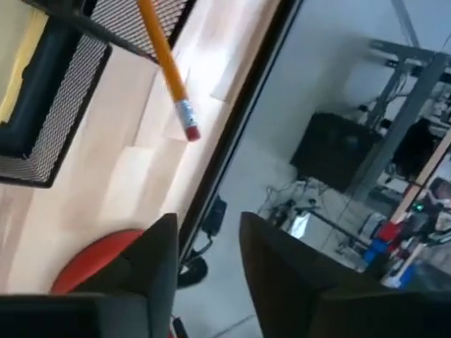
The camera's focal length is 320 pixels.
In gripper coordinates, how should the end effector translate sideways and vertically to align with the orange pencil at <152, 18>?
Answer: Left by 2.7 centimetres / up by 7.4 centimetres
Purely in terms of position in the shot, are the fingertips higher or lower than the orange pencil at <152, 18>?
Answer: Lower
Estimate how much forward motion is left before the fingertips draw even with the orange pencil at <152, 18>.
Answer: 8.2 centimetres
